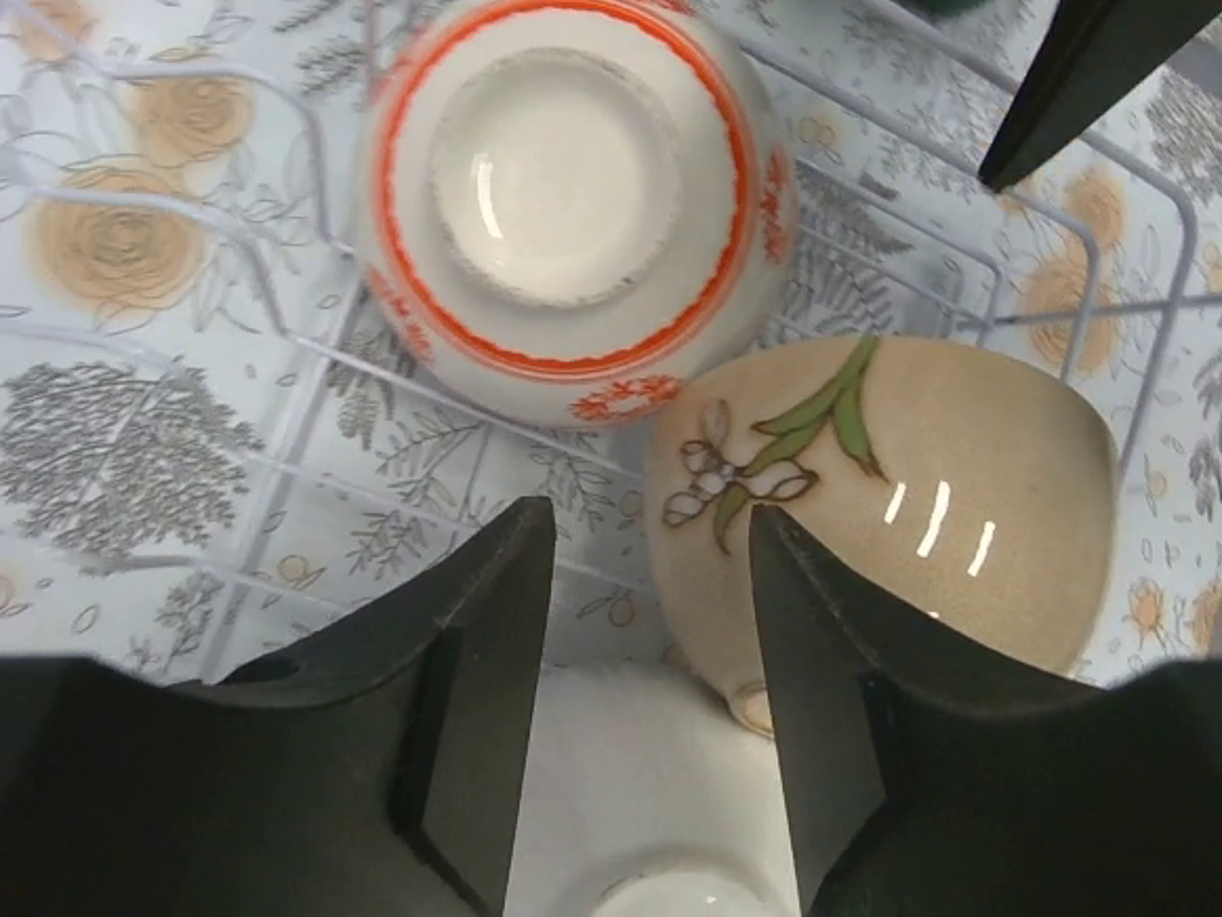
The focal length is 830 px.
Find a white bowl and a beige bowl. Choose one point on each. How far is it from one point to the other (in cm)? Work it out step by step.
White bowl: pixel (577, 213), depth: about 15.9 cm
Beige bowl: pixel (951, 470), depth: about 15.9 cm
Difference in the image plane: about 8.8 cm
Depth difference = 15.9 - 15.9 = 0.0 cm
Straight-line distance = sqrt(difference in the image plane^2 + depth difference^2) = sqrt(8.8^2 + 0.0^2) = 8.8 cm
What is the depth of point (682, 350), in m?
0.182
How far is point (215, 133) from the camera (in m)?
0.226
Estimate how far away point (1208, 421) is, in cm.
33.1
